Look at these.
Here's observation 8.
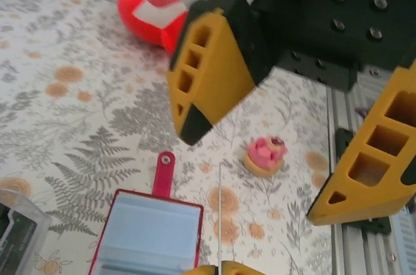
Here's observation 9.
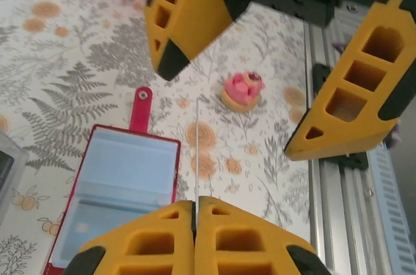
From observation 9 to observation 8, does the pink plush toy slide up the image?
No.

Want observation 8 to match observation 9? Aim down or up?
Down.

